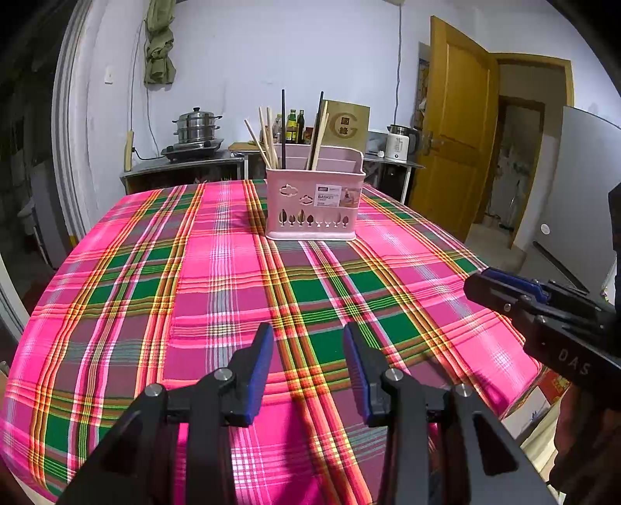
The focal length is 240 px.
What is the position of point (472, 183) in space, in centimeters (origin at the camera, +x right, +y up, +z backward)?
(142.0, 71.0, -159.2)

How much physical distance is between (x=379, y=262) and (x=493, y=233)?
137.59 inches

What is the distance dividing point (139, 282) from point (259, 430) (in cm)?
23.5

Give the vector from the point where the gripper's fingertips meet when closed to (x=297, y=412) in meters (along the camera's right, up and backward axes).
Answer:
(-0.006, -0.073, -0.023)

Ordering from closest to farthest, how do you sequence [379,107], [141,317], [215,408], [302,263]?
1. [215,408]
2. [141,317]
3. [302,263]
4. [379,107]

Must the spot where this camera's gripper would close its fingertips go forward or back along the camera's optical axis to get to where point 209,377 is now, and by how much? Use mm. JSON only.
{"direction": "back", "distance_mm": 58}

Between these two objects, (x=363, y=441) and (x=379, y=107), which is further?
(x=379, y=107)

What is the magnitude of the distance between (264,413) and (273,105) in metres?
1.74

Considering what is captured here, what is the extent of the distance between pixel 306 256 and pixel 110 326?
269mm

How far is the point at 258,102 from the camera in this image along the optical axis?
1.33 metres

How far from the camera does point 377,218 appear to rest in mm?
475

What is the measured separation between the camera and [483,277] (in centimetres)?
12.6

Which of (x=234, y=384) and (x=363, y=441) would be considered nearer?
(x=234, y=384)

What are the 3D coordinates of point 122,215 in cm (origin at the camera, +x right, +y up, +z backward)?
(-43.3, 12.1, -42.7)

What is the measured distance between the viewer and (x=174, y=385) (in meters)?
0.15

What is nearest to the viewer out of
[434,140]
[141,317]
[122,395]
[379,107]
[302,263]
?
[122,395]

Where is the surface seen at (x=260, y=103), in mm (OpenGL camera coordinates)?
(-319, 1125, -1339)

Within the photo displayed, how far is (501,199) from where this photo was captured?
270.8cm

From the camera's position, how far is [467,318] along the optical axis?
0.797ft

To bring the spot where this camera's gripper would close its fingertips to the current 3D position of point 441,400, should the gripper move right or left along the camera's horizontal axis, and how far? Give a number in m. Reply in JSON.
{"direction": "right", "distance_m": 0.046}

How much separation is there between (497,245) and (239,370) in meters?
3.27

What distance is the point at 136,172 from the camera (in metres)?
1.00

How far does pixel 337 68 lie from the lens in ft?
4.16

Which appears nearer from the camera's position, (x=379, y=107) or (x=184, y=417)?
(x=184, y=417)

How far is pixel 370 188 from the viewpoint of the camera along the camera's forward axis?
69.5 cm

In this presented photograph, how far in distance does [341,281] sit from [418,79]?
206.9 cm

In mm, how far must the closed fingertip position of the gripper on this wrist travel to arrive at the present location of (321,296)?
136
